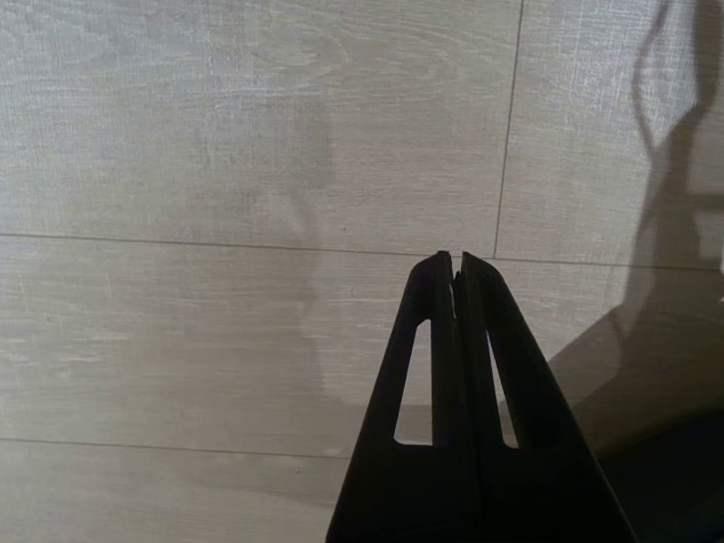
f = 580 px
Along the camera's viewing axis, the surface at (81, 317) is 19.5 inches out.
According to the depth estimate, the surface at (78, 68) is 16.6 inches from the camera.
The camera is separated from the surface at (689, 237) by 16.6 inches.
